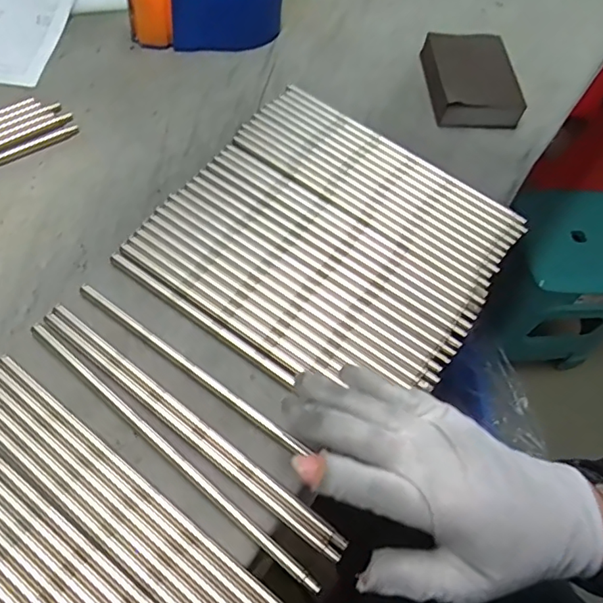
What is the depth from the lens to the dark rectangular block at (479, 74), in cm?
46.0
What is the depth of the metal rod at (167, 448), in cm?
30.1
